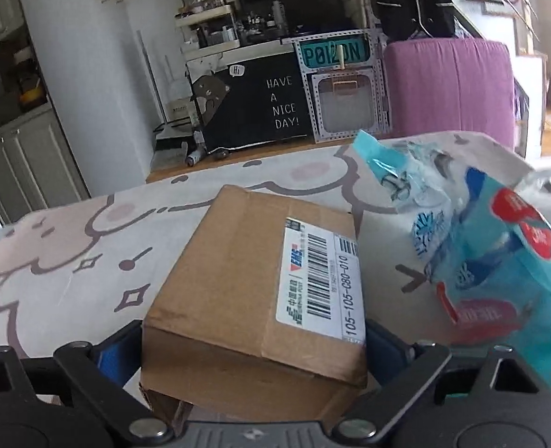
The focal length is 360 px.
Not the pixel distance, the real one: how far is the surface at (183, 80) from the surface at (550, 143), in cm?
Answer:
About 252.2 centimetres
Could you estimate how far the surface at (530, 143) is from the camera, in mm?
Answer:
About 1856 millimetres
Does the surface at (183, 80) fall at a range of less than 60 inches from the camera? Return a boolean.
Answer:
False
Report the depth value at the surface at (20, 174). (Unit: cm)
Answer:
About 196.5 centimetres
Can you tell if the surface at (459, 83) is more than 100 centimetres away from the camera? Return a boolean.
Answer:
True
